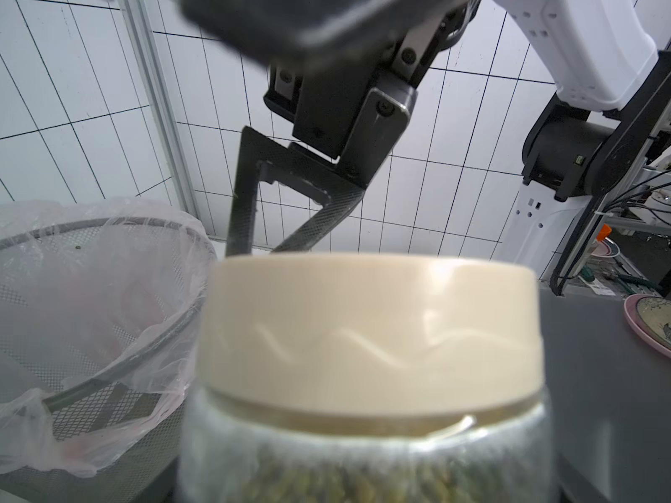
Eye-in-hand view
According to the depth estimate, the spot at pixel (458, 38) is 4.3 inches from the camera.
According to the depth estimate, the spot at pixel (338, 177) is 5.9 inches from the camera.
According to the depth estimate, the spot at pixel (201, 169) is 30.7 inches from the camera.
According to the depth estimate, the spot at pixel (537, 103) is 19.9 inches from the camera.
